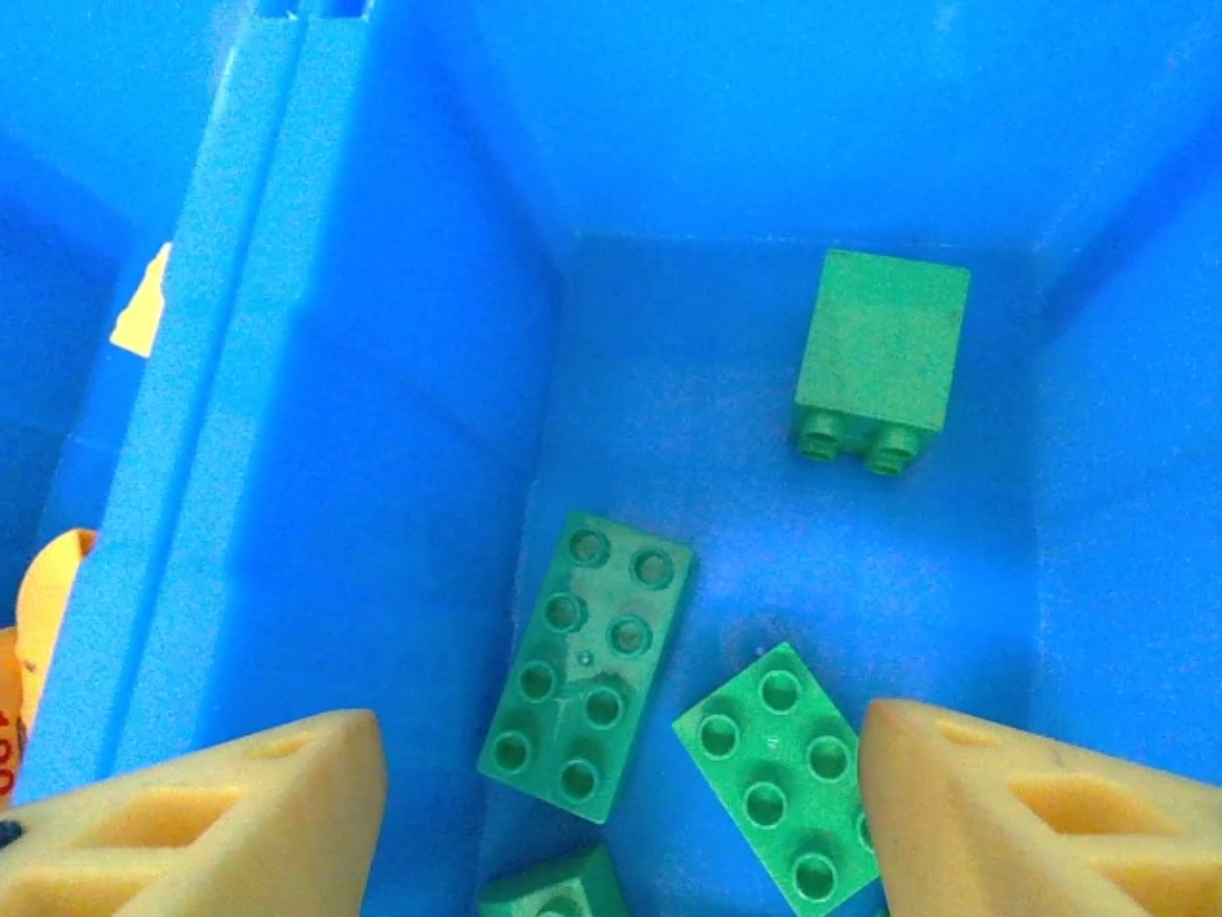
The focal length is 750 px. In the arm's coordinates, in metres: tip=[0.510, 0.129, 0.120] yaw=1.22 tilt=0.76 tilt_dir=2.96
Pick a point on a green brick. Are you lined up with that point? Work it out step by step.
Green brick: pixel (596, 639)
Where the gripper would land if lowered vertically: (676, 721)
Gap right in the picture ≈ -0.017 m
Gap up in the picture ≈ 0.018 m
Picture right, in the arm's axes = (cos(yaw), sin(yaw)) = (cos(1.22), sin(1.22)) = (0.344, 0.939)
Picture up, in the arm's axes = (-sin(yaw), cos(yaw)) = (-0.939, 0.344)
Move = gap right × picture right + gap up × picture up = -0.017 × (0.344, 0.939) + 0.018 × (-0.939, 0.344) = (-0.023, -0.010) m
Goal = tip + move = (0.510, 0.129) + (-0.023, -0.010) = (0.487, 0.119) m
Distance to move = √((-0.023)² + (-0.010)²) = 0.025 m
Lined up (within 0.02 m)? 0.025 ≥ 0.02, so no
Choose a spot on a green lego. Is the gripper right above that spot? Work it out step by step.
Green lego: pixel (875, 377)
Where the gripper would land if lowered vertically: (676, 721)
Gap right in the picture ≈ 0.048 m
Gap up in the picture ≈ 0.071 m
Picture right, in the arm's axes = (cos(yaw), sin(yaw)) = (cos(1.22), sin(1.22)) = (0.344, 0.939)
Picture up, in the arm's axes = (-sin(yaw), cos(yaw)) = (-0.939, 0.344)
Move = gap right × picture right + gap up × picture up = 0.048 × (0.344, 0.939) + 0.071 × (-0.939, 0.344) = (-0.050, 0.069) m
Goal = tip + move = (0.510, 0.129) + (-0.050, 0.069) = (0.460, 0.198) m
Distance to move = √((-0.050)² + 0.069²) = 0.085 m
Lined up (within 0.02 m)? 0.085 ≥ 0.02, so no
